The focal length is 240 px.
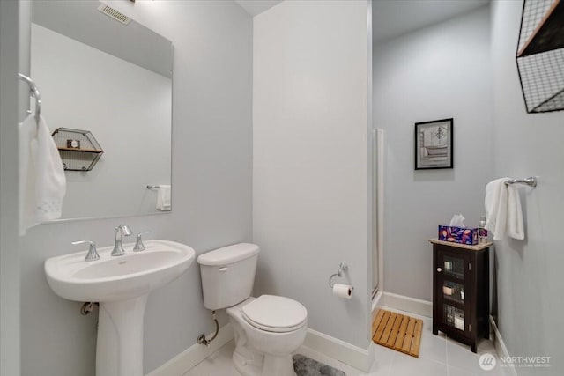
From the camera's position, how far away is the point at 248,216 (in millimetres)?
2057

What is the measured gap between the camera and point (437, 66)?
2.21m

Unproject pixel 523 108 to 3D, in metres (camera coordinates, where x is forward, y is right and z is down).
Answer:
(1.27, 1.29, -0.43)

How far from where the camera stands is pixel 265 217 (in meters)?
2.02

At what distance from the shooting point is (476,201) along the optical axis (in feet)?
6.72

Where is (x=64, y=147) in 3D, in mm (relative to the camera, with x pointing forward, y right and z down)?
(1117, -1024, -191)

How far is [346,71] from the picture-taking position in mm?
1640

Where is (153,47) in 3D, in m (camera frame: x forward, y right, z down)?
(1.41, -0.76, -0.84)

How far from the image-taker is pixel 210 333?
1.72 metres

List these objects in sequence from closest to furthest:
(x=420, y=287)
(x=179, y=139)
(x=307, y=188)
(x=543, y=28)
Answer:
(x=543, y=28)
(x=179, y=139)
(x=307, y=188)
(x=420, y=287)

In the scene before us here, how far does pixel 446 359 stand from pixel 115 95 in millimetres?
2671

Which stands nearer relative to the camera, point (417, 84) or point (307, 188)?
point (307, 188)

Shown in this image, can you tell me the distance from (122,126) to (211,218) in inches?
31.3

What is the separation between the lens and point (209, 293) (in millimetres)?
1576

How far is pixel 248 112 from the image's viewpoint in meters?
2.06

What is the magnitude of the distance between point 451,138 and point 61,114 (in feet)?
9.04

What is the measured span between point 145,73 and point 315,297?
1861 mm

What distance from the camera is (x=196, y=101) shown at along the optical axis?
163cm

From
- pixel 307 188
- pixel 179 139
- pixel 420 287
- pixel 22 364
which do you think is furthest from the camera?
pixel 420 287

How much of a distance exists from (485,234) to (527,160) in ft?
3.08

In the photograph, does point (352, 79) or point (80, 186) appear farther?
point (352, 79)

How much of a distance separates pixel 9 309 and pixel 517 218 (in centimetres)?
187

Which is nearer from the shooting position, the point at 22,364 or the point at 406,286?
the point at 22,364
